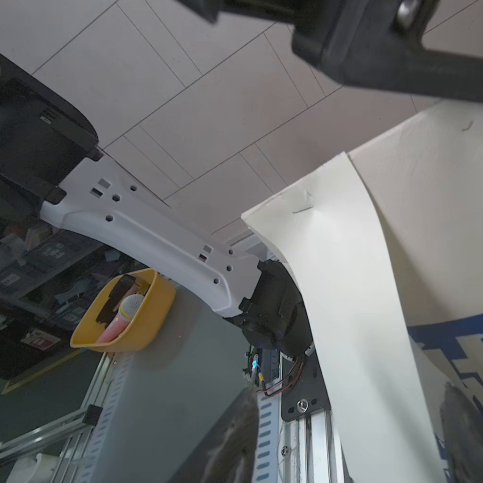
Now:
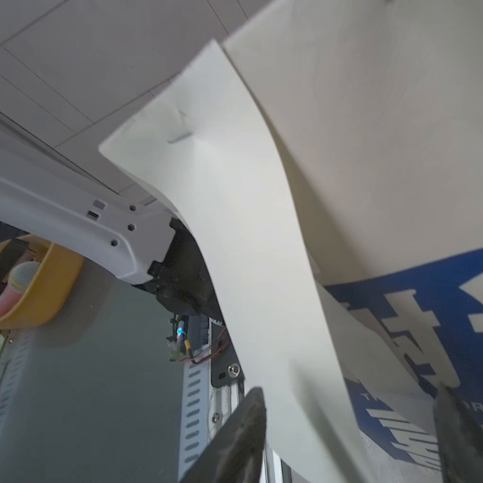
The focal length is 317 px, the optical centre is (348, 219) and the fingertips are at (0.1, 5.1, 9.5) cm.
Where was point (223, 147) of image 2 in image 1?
[336, 217]
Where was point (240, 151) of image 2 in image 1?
[349, 220]
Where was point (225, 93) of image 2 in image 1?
[344, 181]
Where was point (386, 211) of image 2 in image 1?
[463, 265]
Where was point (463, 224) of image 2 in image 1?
out of view
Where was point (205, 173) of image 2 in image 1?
[318, 235]
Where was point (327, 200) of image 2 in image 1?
[415, 257]
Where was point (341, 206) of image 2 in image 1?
[427, 260]
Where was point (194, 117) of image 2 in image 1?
[317, 196]
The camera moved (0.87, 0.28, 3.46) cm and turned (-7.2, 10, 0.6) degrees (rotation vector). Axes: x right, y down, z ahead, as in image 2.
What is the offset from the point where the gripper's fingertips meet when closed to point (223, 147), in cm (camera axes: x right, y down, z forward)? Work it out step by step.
In image 1: (336, 217)
Lens distortion: small
With the camera's turn undone = (336, 217) rotated by (7.2, -10, -0.6) degrees = (279, 177)
Parallax in x = 279 - 223 = 56 px
Pixels from centre = 279 - 348 = -69 px
Depth = (focal length × move right - pixels from centre × move ahead) / parallax = (317 × 0.87 - (-69) × 3.46) / 56 = (275.79 - (-238.74)) / 56 = 514.53 / 56 = 9.2 cm
Right of the camera = (x - centre x) × depth / focal length = (223 - 348) × 9.2 / 317 = -3.6 cm
Down from the camera = (y - centre y) × depth / focal length = (147 - 219) × 9.2 / 317 = -2.1 cm
From the fingertips = (right, down, depth) - fingertips = (-3.6, -2.1, 9.2) - (0.1, 5.1, 9.5) = (-3.7, -7.2, -0.3) cm
Between the fingers? no
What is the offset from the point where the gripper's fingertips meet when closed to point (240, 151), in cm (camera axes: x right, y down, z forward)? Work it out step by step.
In image 1: (349, 220)
Lens distortion: small
With the camera's turn undone = (349, 220) rotated by (7.2, -10, -0.6) degrees = (293, 180)
Parallax in x = 293 - 240 = 53 px
Pixels from centre = 293 - 348 = -55 px
Depth = (focal length × move right - pixels from centre × move ahead) / parallax = (317 × 0.87 - (-55) × 3.46) / 53 = (275.79 - (-190.3)) / 53 = 466.09 / 53 = 8.8 cm
Right of the camera = (x - centre x) × depth / focal length = (240 - 348) × 8.8 / 317 = -3.0 cm
Down from the camera = (y - centre y) × depth / focal length = (151 - 219) × 8.8 / 317 = -1.9 cm
From the fingertips = (right, down, depth) - fingertips = (-3.0, -1.9, 8.8) - (0.1, 5.1, 9.5) = (-3.1, -7.0, -0.7) cm
Between the fingers? no
